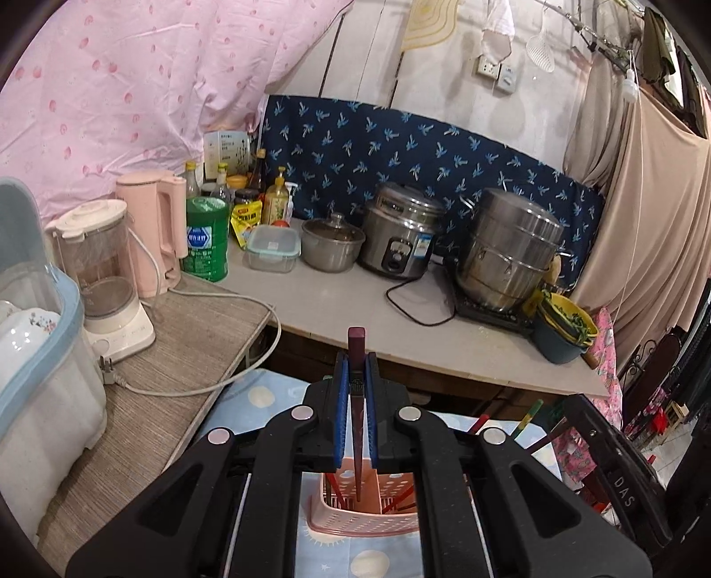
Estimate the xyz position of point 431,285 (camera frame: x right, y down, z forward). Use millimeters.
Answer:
(246, -10, 876)

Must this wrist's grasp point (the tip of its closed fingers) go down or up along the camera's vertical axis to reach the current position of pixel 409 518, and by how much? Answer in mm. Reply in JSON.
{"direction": "down", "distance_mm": 204}

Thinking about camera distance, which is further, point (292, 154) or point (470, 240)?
point (292, 154)

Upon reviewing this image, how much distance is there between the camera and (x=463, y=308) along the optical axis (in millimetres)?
726

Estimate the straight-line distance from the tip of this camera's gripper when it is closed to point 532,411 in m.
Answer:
0.240

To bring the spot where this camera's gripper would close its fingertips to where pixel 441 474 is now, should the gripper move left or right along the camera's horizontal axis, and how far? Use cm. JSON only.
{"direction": "right", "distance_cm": 2.0}

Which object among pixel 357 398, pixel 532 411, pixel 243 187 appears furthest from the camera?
pixel 243 187

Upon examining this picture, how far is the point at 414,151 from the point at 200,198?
717 millimetres

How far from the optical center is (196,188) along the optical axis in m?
0.688

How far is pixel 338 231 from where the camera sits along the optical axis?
760 millimetres

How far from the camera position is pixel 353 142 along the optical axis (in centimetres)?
90.0

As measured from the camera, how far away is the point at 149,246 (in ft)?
1.334

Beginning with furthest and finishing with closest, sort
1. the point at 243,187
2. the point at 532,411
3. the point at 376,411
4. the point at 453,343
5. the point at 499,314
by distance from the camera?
the point at 243,187 > the point at 499,314 > the point at 453,343 > the point at 532,411 > the point at 376,411

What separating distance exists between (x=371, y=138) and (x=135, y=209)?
2.617 feet

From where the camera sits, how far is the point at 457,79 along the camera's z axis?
794 millimetres

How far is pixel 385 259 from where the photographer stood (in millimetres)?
787

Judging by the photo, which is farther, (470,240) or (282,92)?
(282,92)

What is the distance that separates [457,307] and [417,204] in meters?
0.306

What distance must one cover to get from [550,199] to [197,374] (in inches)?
48.79

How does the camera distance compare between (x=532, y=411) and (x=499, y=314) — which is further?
(x=499, y=314)

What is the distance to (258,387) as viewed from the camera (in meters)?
0.443

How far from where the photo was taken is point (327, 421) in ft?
0.252

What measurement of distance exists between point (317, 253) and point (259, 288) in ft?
0.662

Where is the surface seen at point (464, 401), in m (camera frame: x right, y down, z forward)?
(0.375, 0.394, 0.843)

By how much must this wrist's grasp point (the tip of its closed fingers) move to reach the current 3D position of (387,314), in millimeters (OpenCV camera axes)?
(78, 30, 544)

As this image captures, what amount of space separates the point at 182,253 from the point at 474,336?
0.714 metres

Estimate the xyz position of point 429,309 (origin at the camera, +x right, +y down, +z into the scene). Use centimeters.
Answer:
(20.2, 5.9, 74.2)
